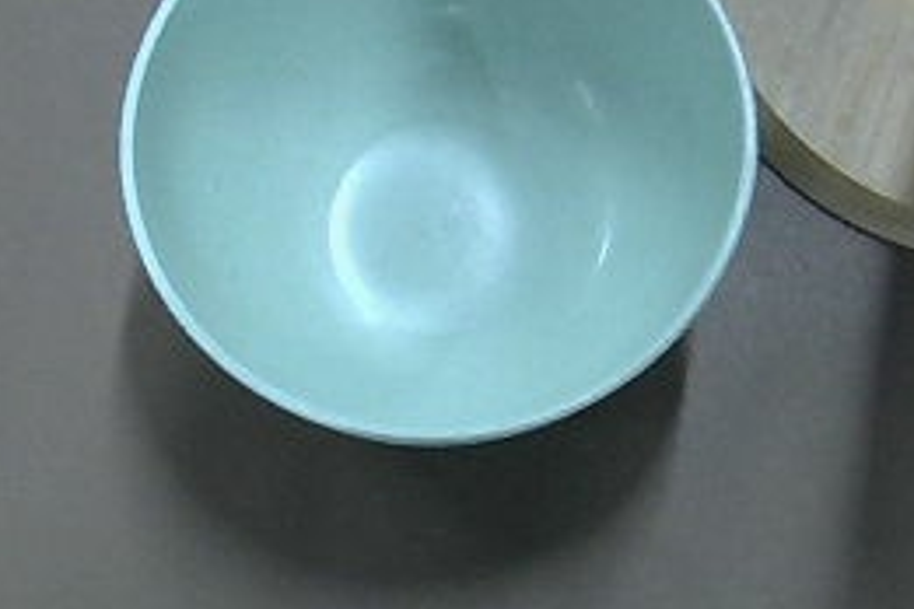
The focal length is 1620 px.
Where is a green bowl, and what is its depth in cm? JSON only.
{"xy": [439, 106], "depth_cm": 38.8}
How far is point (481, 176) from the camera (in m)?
0.387
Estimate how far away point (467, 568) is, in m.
0.378
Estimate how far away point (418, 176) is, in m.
0.388
